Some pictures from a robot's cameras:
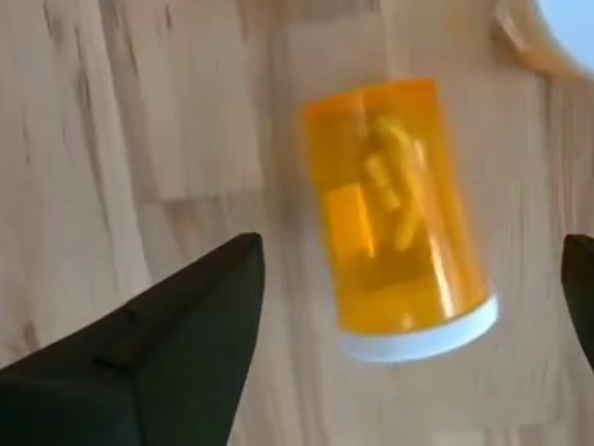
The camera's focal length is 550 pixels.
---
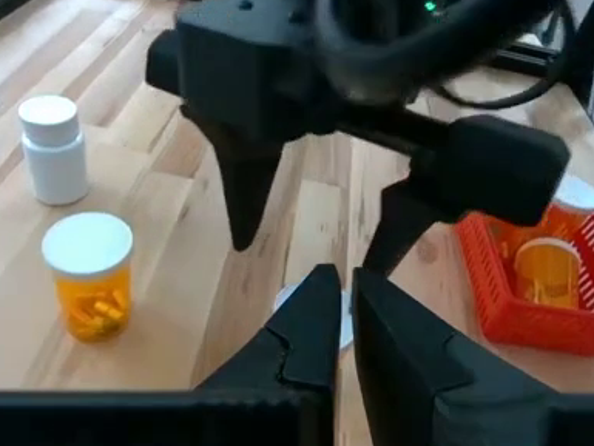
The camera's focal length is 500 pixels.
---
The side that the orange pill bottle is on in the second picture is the left.
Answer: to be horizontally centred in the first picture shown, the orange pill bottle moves left.
